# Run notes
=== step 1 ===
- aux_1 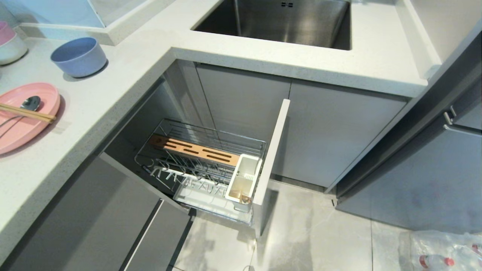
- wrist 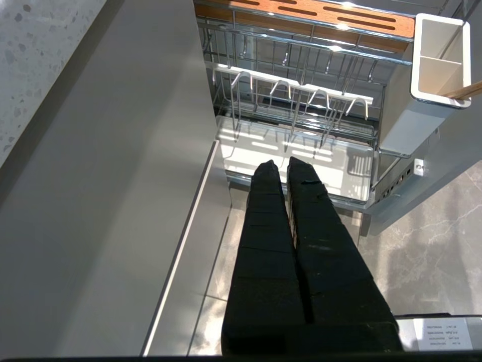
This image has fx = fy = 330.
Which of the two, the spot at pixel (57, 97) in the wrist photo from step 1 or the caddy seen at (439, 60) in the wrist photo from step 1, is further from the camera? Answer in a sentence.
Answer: Seen from the camera, of the spot at pixel (57, 97) in the wrist photo from step 1 and the caddy seen at (439, 60) in the wrist photo from step 1 the further one is the caddy seen at (439, 60) in the wrist photo from step 1.
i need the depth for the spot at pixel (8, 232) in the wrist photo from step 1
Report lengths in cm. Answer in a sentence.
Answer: By my estimate, the spot at pixel (8, 232) in the wrist photo from step 1 is 16.5 centimeters from the camera.
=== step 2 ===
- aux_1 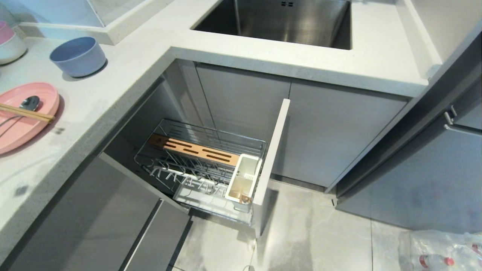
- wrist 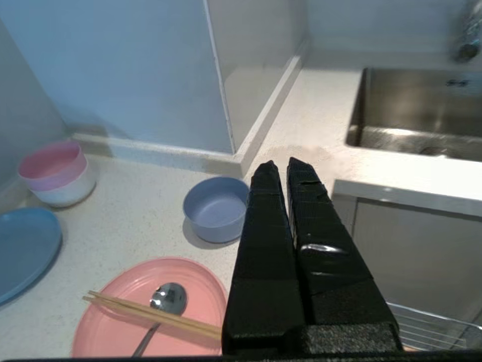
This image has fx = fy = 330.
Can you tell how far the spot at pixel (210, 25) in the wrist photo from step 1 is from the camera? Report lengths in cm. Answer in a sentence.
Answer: From where the picture was taken, the spot at pixel (210, 25) in the wrist photo from step 1 is about 52.1 centimeters away.
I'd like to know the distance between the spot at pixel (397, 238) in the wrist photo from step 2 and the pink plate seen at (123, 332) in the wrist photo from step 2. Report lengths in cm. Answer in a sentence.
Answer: The distance of the spot at pixel (397, 238) in the wrist photo from step 2 from the pink plate seen at (123, 332) in the wrist photo from step 2 is about 52.8 centimeters.
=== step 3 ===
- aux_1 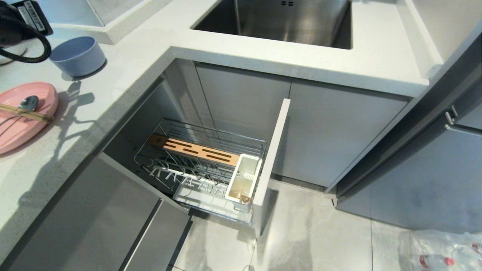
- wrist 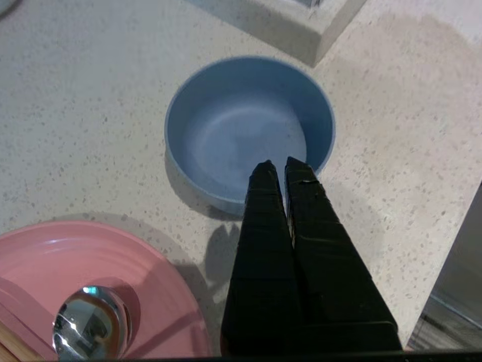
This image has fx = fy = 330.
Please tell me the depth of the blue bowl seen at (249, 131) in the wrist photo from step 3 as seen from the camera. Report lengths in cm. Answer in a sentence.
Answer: The distance from the camera to the blue bowl seen at (249, 131) in the wrist photo from step 3 is 27.5 centimeters.
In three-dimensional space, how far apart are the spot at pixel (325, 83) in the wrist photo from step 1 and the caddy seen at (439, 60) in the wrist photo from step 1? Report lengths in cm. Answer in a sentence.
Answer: distance from the spot at pixel (325, 83) in the wrist photo from step 1 to the caddy seen at (439, 60) in the wrist photo from step 1 is roughly 19.3 centimeters
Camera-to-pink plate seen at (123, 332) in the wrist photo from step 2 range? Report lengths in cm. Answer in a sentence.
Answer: The distance from the camera to the pink plate seen at (123, 332) in the wrist photo from step 2 is 43.7 centimeters.
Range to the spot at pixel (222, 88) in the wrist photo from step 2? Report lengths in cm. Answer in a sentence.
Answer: The spot at pixel (222, 88) in the wrist photo from step 2 sits 53.8 centimeters from the camera.
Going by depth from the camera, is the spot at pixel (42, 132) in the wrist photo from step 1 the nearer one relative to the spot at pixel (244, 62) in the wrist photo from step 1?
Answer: Yes
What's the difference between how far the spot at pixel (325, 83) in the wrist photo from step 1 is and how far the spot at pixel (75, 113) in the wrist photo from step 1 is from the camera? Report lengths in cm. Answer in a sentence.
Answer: How much farther the spot at pixel (325, 83) in the wrist photo from step 1 is than the spot at pixel (75, 113) in the wrist photo from step 1 from the camera: 39.4 centimeters.
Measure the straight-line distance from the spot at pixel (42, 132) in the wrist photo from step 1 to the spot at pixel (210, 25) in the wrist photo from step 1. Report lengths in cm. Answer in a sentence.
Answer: From the spot at pixel (42, 132) in the wrist photo from step 1 to the spot at pixel (210, 25) in the wrist photo from step 1 it is 41.2 centimeters.
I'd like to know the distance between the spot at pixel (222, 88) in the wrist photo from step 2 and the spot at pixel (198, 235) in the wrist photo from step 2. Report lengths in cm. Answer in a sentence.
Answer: The real-world distance between the spot at pixel (222, 88) in the wrist photo from step 2 and the spot at pixel (198, 235) in the wrist photo from step 2 is approximately 24.3 centimeters.
